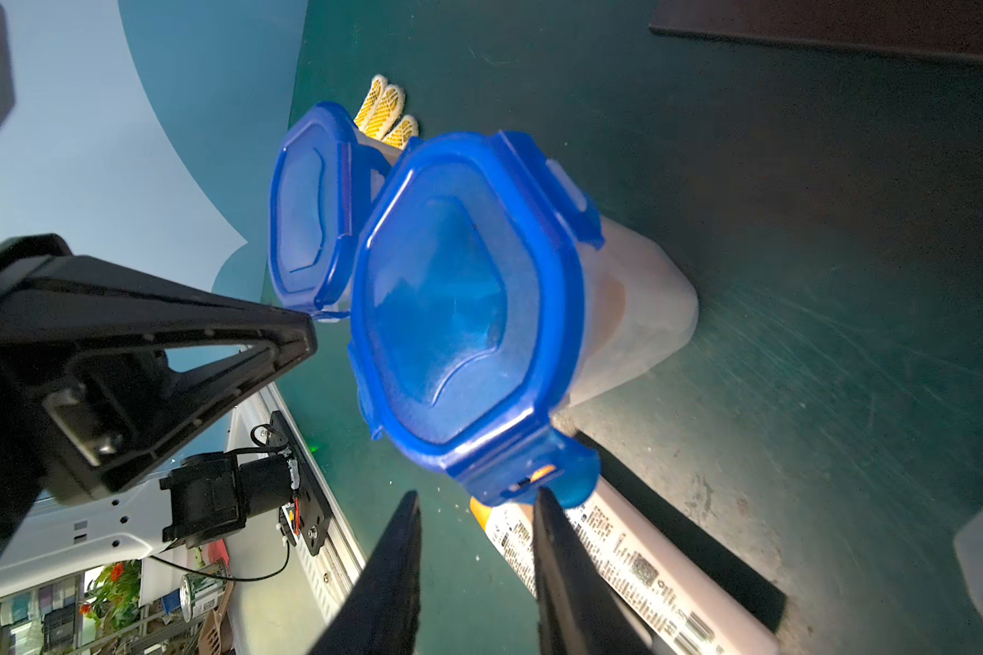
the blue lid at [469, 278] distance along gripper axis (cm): 2.6
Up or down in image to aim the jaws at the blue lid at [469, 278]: up
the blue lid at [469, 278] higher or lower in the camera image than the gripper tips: higher
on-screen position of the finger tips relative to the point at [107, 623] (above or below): above
